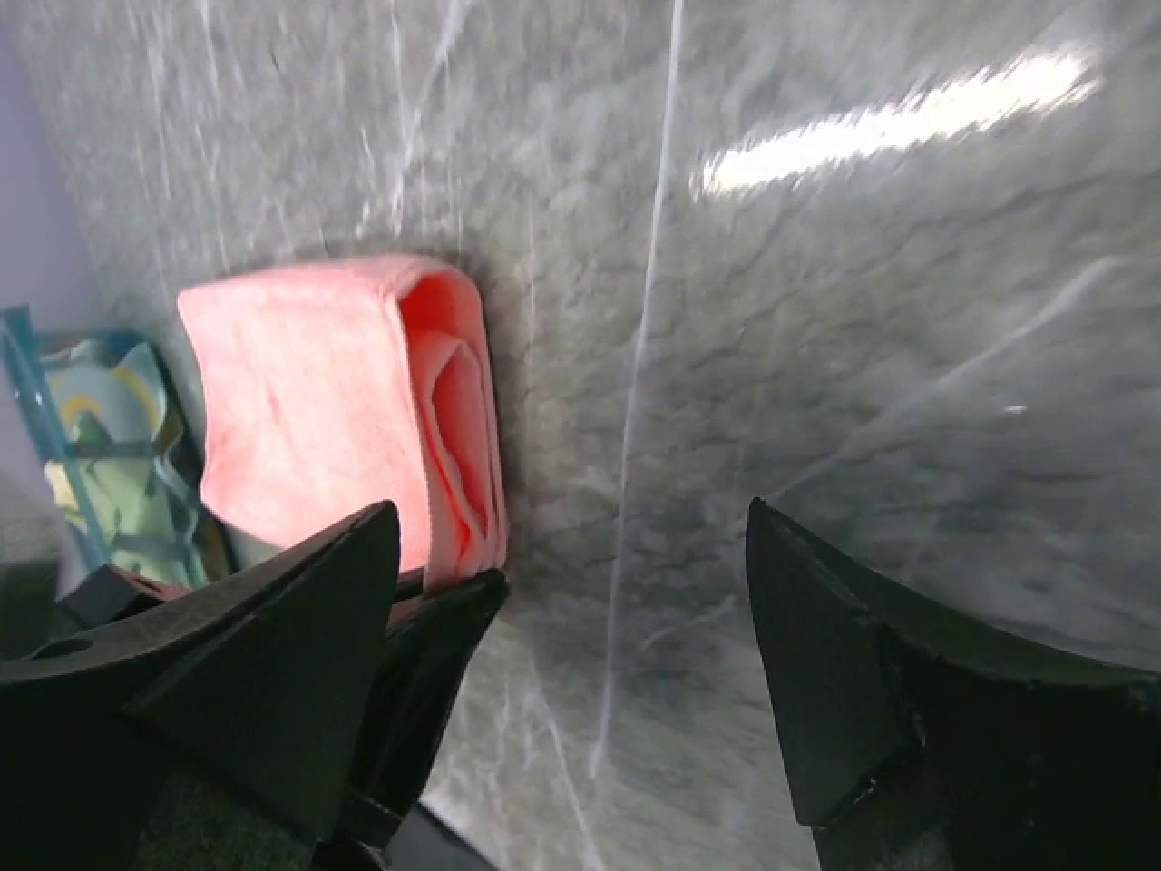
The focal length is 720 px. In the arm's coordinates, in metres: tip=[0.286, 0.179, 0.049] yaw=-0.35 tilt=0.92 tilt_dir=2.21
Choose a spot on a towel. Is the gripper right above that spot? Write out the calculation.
Towel: at (349, 372)
Going straight down, the gripper lands at: (688, 465)
Gap right in the image ≈ -0.131 m
Gap up in the image ≈ -0.005 m (measured parallel to the ground, though from here the point appears above the landing spot)
Image right, in the arm's axes = (cos(yaw), sin(yaw)) = (cos(-0.35), sin(-0.35)) = (0.939, -0.343)
Image up, in the arm's axes = (-sin(yaw), cos(yaw)) = (0.343, 0.939)
Move = gap right * image right + gap up * image up = -0.131 * (0.939, -0.343) + (-0.005) * (0.343, 0.939) = (-0.125, 0.040) m
Target = tip + move = (0.286, 0.179) + (-0.125, 0.040) = (0.161, 0.219) m
Distance to move = sqrt((-0.125)^2 + 0.040^2) = 0.131 m
Lined up (within 0.02 m)? 0.131 >= 0.02, so no
